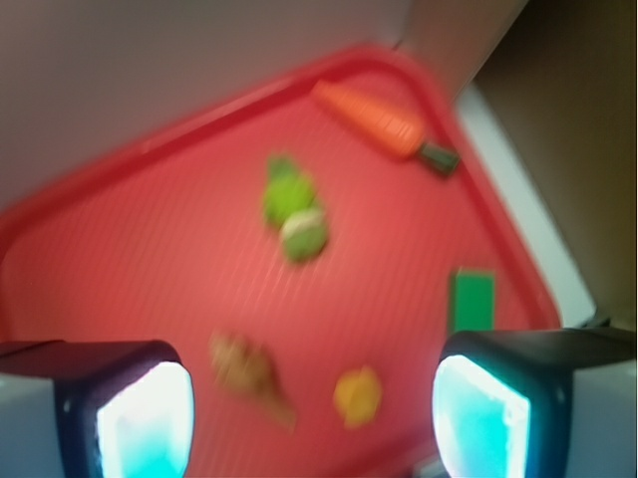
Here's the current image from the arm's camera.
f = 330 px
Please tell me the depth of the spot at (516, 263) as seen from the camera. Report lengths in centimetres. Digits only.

23.7

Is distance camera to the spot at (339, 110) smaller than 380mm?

yep

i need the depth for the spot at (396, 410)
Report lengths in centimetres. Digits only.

23.1

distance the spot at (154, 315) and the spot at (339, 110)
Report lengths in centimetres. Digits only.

21.2

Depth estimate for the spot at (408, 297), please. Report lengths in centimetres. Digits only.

24.5

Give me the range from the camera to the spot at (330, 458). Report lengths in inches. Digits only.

8.9

